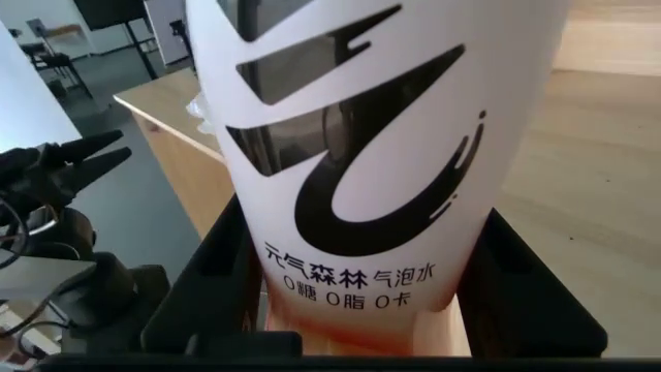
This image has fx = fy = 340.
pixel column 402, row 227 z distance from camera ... 6.7 cm.
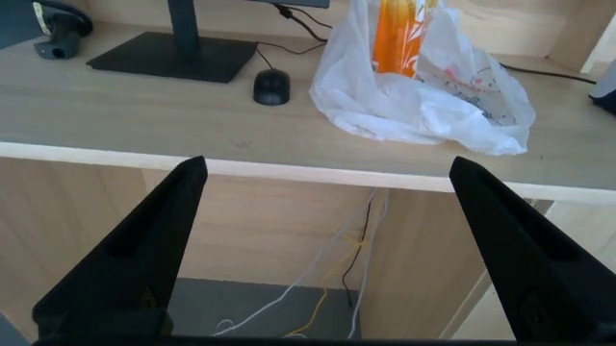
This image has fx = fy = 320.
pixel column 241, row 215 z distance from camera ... 101.4 cm.
